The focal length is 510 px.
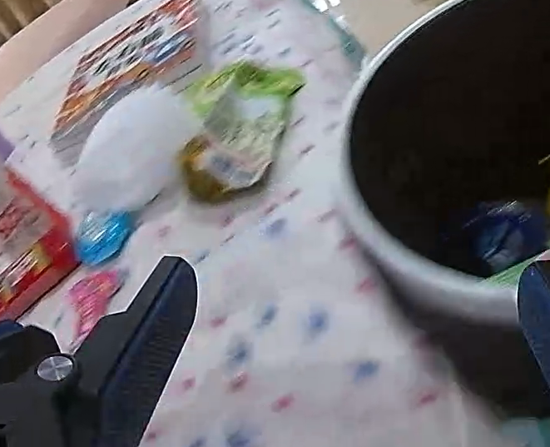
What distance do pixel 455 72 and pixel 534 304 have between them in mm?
195

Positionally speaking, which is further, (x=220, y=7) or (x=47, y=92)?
(x=47, y=92)

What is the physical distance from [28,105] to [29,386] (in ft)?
2.173

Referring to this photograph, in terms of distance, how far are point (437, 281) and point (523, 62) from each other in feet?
0.580

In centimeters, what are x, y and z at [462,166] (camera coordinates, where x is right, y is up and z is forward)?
(10.9, 3.2, 28.5)

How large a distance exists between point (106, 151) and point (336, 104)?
0.141 meters

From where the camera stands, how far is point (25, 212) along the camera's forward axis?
0.330m

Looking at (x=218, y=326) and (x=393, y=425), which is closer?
(x=393, y=425)

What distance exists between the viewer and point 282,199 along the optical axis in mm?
257

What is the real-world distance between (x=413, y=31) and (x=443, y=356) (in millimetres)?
169

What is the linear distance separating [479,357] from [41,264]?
268mm

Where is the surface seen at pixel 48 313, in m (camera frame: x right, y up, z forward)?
(-0.147, -0.063, 0.308)

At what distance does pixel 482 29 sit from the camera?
0.250 metres

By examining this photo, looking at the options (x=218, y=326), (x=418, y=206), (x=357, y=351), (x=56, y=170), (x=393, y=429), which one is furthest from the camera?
(x=56, y=170)

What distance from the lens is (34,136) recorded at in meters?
0.541

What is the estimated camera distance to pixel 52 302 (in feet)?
1.028

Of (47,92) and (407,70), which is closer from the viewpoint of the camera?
(407,70)

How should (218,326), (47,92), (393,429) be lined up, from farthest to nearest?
(47,92), (218,326), (393,429)

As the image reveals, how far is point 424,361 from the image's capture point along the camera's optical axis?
0.171 metres

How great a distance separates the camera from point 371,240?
17.6cm

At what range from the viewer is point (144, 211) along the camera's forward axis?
0.323m

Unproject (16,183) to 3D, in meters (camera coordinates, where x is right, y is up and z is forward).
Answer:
(-0.182, 0.020, 0.326)

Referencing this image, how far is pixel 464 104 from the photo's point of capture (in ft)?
0.879
